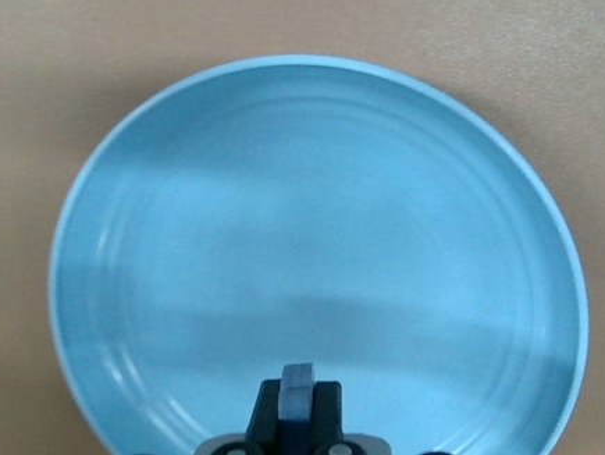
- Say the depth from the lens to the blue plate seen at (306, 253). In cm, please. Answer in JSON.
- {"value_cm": 20.9}
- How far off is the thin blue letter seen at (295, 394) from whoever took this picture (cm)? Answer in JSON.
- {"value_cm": 14.7}
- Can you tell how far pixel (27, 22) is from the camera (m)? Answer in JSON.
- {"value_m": 0.210}
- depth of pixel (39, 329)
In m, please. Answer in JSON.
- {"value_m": 0.246}
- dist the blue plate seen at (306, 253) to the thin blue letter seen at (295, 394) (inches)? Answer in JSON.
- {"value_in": 2.8}
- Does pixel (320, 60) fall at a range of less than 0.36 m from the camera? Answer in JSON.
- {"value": true}
